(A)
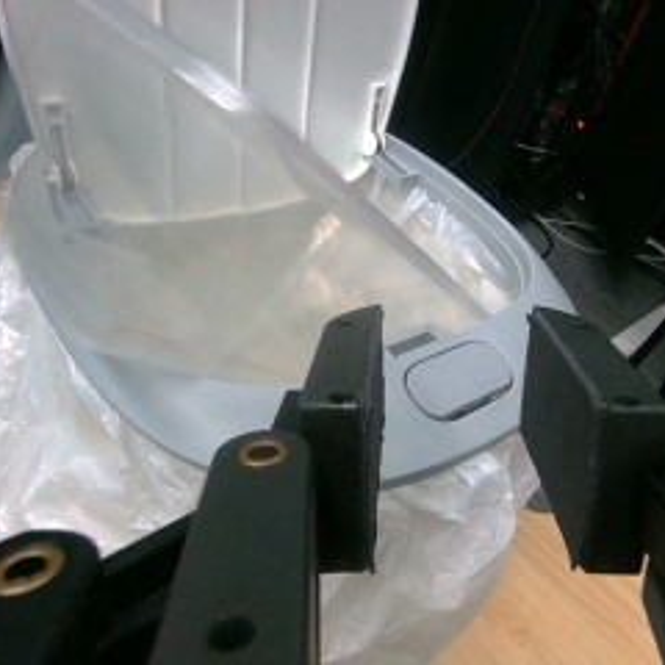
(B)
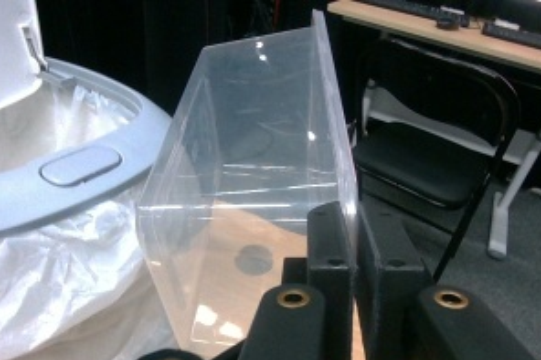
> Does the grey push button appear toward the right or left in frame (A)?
Right
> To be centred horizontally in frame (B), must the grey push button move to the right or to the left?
Right
